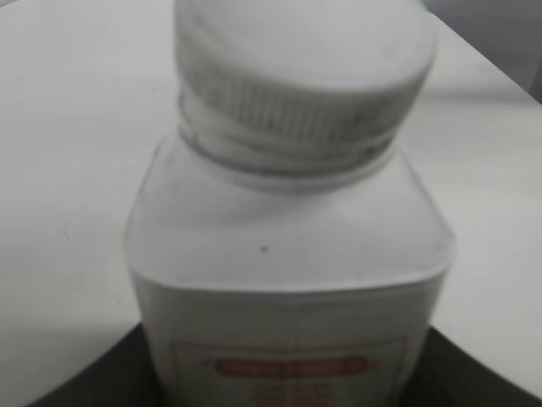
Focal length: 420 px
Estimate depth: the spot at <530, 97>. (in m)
0.361m
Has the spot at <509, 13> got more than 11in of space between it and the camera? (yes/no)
yes
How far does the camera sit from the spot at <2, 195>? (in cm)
22.7cm
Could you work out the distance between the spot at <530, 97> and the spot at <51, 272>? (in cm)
38.3cm
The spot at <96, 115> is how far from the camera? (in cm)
31.1cm
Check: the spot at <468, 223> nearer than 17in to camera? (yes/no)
yes
